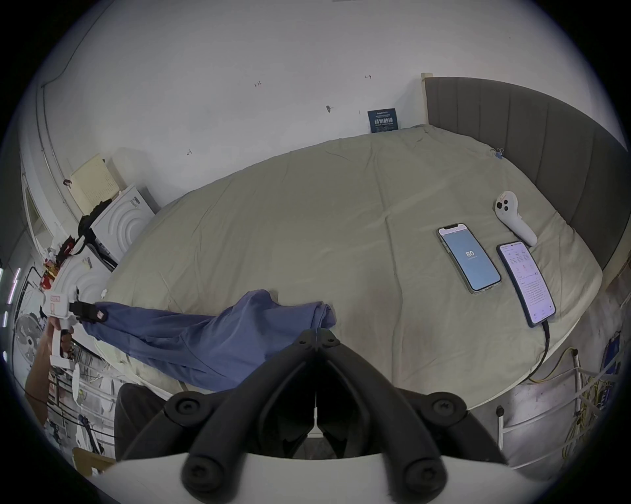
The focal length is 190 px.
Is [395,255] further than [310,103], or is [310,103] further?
[310,103]

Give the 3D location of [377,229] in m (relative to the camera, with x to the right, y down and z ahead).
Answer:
(0.123, -0.045, 0.356)

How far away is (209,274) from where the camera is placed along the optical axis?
0.402m

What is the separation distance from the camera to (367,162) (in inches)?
22.44

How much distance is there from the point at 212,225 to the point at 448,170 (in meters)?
0.768

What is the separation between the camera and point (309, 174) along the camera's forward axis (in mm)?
621

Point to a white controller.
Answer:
[513, 217]

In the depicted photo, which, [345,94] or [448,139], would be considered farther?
[345,94]

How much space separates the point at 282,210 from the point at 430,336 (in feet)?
1.461

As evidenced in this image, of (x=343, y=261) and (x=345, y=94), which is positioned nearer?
(x=343, y=261)

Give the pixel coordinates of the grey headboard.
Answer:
(546, 153)

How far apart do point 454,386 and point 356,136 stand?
48.07 inches

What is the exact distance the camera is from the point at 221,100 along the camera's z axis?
79.0cm

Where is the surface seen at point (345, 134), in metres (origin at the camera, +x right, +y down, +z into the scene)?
(0.181, -0.723, 0.991)

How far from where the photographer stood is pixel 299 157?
2.643 feet

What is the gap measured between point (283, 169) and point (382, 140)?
0.464m

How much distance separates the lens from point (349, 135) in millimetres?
996

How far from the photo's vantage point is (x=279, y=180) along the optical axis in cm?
66.5

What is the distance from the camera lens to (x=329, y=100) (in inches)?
33.29
